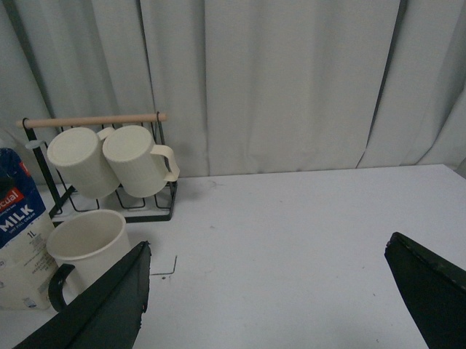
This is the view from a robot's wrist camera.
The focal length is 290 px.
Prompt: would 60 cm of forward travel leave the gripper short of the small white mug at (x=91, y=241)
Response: no

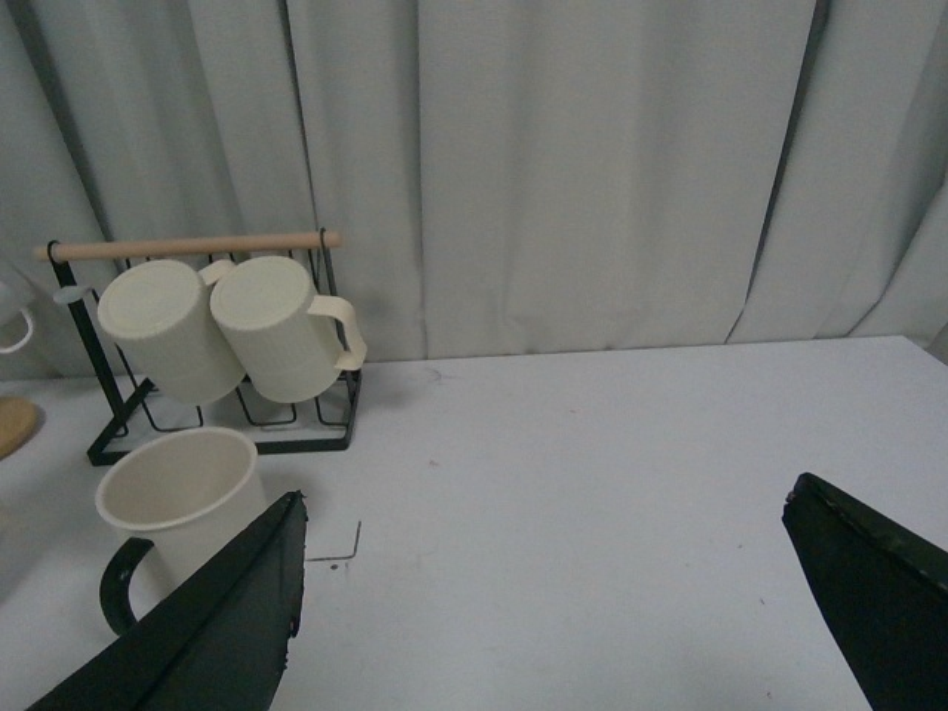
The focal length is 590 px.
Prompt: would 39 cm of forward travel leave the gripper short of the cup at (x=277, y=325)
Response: no

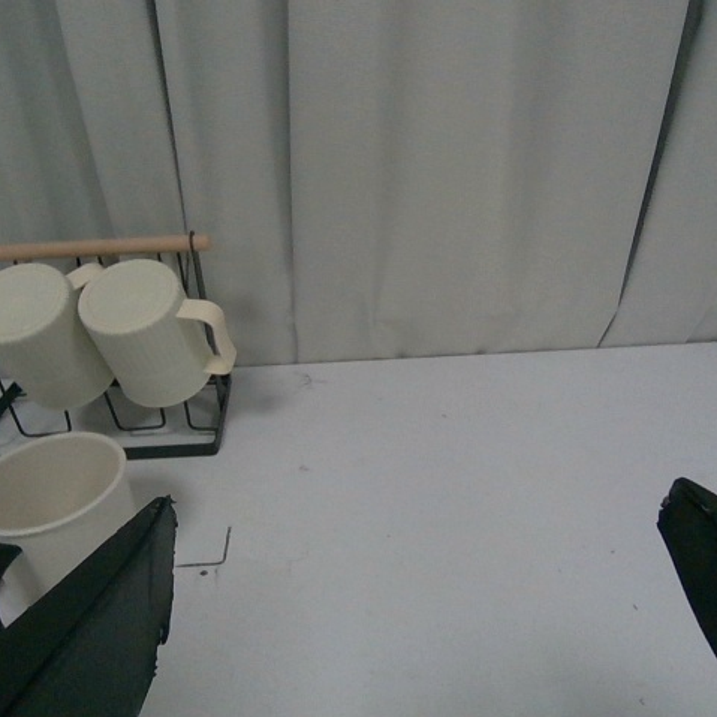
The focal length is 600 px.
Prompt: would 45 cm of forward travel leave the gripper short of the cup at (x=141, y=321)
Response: no

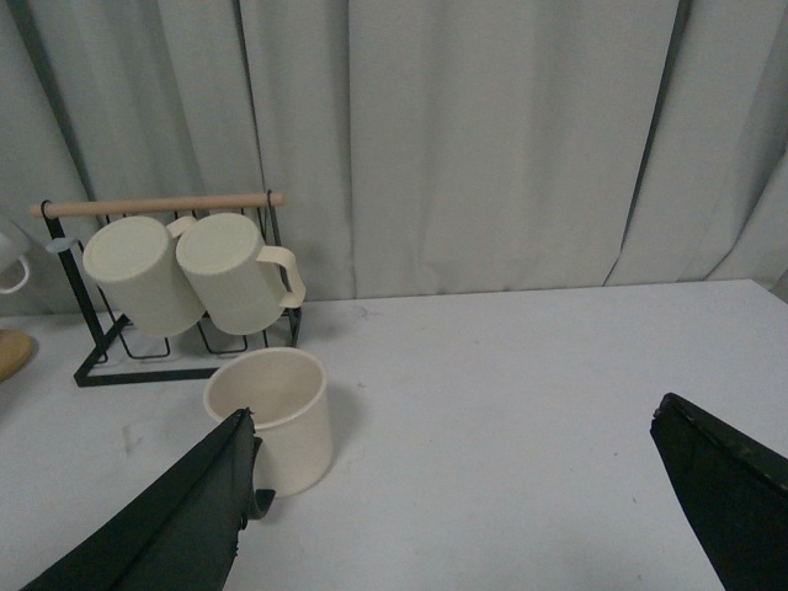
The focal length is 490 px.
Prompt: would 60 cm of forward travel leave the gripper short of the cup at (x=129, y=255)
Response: no

